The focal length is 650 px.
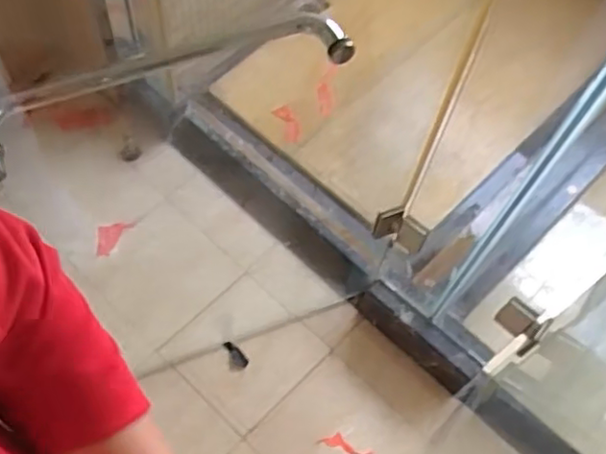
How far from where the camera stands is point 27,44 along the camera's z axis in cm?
148.9

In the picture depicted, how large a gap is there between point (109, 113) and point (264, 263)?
48.6 cm

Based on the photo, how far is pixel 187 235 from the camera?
142.8cm

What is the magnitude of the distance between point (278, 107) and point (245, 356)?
575 millimetres

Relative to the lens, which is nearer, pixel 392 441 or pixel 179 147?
pixel 392 441

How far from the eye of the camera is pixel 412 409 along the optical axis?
53.25 inches

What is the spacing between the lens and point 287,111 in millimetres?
1524

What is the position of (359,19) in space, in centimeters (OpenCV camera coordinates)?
(12.9, -48.1, 159.1)

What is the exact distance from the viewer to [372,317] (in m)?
1.38

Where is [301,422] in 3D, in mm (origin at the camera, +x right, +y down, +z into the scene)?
(-4, 412, 1327)

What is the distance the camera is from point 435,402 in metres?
1.36

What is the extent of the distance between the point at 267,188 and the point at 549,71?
71.6 cm

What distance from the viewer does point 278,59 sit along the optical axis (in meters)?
1.50

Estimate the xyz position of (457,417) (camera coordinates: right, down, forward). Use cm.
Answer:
(32.4, 40.2, 135.4)

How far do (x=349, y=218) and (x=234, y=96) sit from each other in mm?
380

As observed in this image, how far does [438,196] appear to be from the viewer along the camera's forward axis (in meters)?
1.58

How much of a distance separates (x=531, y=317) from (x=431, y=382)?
343 millimetres

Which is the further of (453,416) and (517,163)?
(517,163)

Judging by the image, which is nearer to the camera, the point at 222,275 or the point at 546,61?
the point at 222,275

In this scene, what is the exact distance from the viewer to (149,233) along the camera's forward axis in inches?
56.29

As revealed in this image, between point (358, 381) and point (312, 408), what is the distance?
0.11 meters
